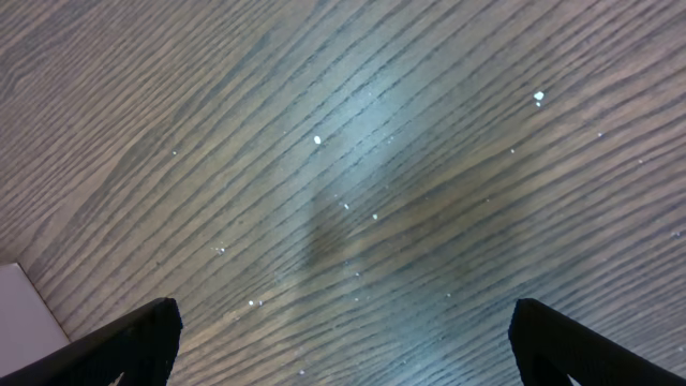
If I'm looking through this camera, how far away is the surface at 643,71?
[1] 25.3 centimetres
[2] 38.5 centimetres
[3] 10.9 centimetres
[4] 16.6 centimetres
[4]
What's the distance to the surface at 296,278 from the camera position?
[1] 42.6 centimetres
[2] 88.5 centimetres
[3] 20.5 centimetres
[3]
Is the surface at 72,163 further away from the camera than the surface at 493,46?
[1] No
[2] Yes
[2]
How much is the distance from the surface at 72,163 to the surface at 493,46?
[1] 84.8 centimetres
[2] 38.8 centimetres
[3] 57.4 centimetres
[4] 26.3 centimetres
[4]
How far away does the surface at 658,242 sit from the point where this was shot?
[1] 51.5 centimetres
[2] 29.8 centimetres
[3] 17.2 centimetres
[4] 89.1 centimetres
[3]
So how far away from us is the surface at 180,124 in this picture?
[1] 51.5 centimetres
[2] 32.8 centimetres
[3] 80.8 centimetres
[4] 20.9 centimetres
[4]
